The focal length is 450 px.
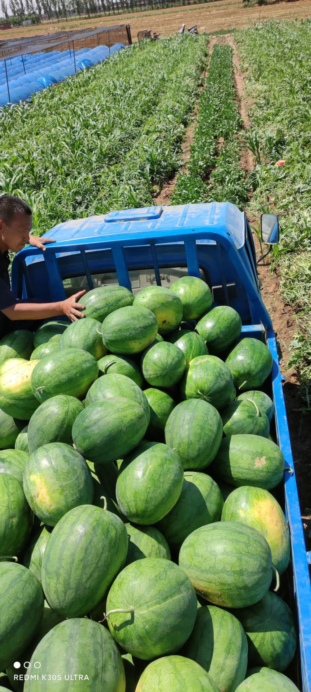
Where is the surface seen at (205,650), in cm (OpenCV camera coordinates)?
(18, 113, 167)

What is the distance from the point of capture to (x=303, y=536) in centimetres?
216

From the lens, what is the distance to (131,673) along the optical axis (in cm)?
170

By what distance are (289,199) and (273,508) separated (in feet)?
25.6

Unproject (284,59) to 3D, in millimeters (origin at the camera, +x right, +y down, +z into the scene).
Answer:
(6878, -15215, 23969)

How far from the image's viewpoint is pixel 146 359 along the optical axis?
280 cm

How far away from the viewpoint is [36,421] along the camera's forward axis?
2326 mm

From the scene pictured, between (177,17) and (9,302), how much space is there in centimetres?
7569

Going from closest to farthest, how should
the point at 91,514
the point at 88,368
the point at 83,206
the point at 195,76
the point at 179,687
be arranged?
1. the point at 179,687
2. the point at 91,514
3. the point at 88,368
4. the point at 83,206
5. the point at 195,76

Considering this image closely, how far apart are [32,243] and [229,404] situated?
6.92ft

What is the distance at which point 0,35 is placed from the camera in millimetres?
75938

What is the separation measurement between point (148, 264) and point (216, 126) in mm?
13351

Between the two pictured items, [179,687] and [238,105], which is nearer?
[179,687]

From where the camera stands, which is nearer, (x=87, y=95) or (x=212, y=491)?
(x=212, y=491)

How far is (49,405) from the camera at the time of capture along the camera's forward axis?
2.36m

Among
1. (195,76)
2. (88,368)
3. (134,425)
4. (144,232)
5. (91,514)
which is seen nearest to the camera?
(91,514)

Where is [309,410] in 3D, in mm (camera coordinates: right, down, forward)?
(1581, 656, 4621)

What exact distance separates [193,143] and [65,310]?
1342 cm

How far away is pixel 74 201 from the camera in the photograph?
10383 millimetres

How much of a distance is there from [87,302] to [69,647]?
224 cm

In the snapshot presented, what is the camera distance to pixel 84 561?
5.54 ft

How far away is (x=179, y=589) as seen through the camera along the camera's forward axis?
1654 millimetres

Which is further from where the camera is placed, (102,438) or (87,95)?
(87,95)
